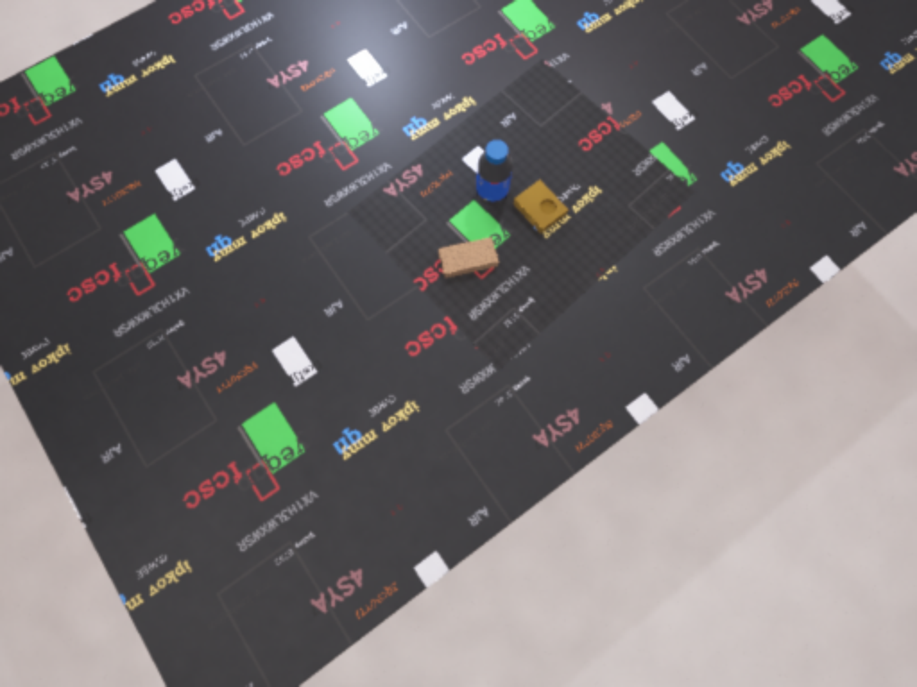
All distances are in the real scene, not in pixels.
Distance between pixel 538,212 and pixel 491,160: 0.120 meters
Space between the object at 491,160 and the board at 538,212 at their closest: 0.014 meters
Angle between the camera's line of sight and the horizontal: 75 deg
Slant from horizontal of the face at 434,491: 0 deg
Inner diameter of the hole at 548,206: 0.026 meters
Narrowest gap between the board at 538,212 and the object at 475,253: 0.069 meters
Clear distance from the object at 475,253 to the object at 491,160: 0.062 meters
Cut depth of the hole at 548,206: 0.009 meters
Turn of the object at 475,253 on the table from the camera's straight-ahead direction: 76 deg
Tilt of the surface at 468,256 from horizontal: 1 deg
